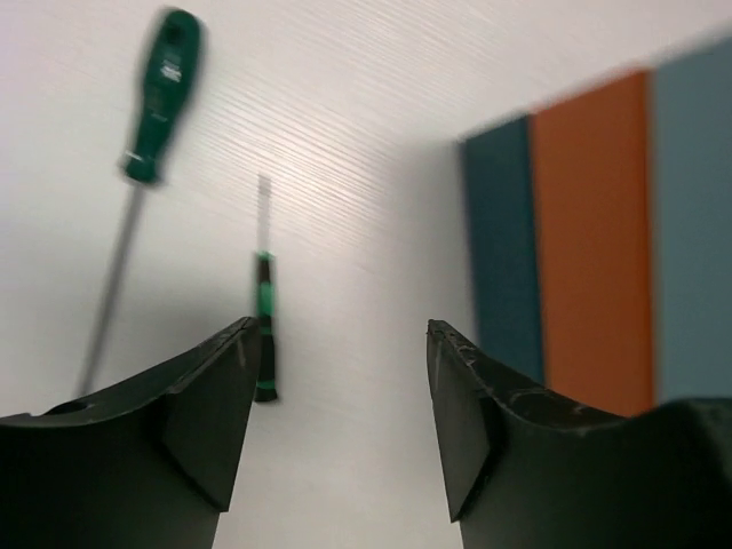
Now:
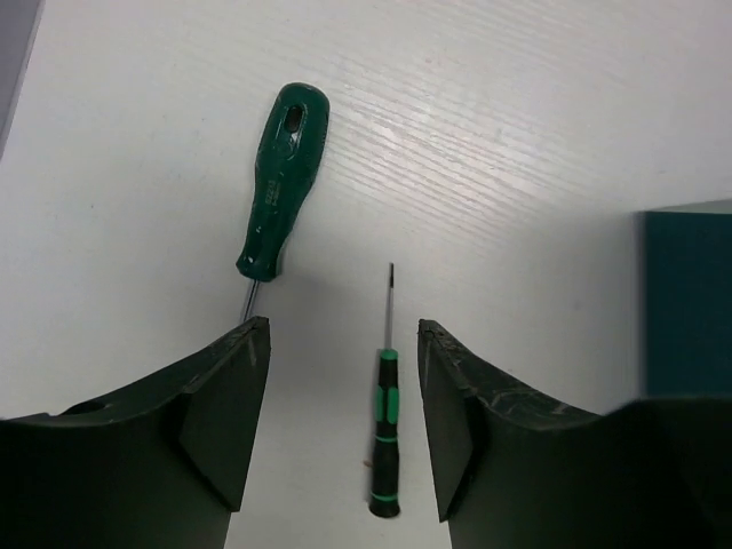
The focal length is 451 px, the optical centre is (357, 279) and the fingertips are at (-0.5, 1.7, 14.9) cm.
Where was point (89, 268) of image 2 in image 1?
out of view
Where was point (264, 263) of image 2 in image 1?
[149, 162]
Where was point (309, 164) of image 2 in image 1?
[188, 79]
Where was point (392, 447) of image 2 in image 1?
[269, 337]
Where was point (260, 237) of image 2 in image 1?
[145, 138]
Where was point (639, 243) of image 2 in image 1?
[462, 165]
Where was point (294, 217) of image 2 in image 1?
[173, 128]
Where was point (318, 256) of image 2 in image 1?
[195, 163]
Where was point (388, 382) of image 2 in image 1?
[263, 279]
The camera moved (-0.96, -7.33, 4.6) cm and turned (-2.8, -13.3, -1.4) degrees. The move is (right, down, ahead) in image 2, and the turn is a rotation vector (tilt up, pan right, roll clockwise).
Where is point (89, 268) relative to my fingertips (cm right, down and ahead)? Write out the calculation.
Match in image 1: out of view, so can't triangulate
Depth ≈ 24.8 cm
Right of the camera ≈ -14.9 cm
Down from the camera ≈ -0.6 cm
From the fingertips = (right, down, depth) - fingertips = (-14.9, -0.6, 24.8) - (-0.5, 1.7, 14.9) = (-14.4, -2.3, 9.9) cm
Between the fingers? no
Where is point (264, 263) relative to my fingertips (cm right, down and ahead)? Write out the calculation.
Match in image 1: (149, 162)
Lens distortion: small
Corrected for the turn = (149, 162) rotated by (2.8, 13.3, 1.4) degrees = (267, 144)
Shift in y = 144 - 263 = -119 px
Pixels from centre = 144 - 279 = -135 px
Depth = (focal length · move down - pixels from centre · move ahead) / shift = (451 · (-7.33) - (-135) · 4.6) / (-119) = (-3305.83 - (-621)) / (-119) = -2684.83 / (-119) = 22.6 cm
Right of the camera = (x - centre x) · depth / focal length = (264 - 357) · 22.6 / 451 = -4.7 cm
Down from the camera = (y - centre y) · depth / focal length = (263 - 279) · 22.6 / 451 = -0.8 cm
From the fingertips = (right, down, depth) - fingertips = (-4.7, -0.8, 22.6) - (-0.5, 1.7, 14.9) = (-4.2, -2.5, 7.7) cm
Between the fingers? no
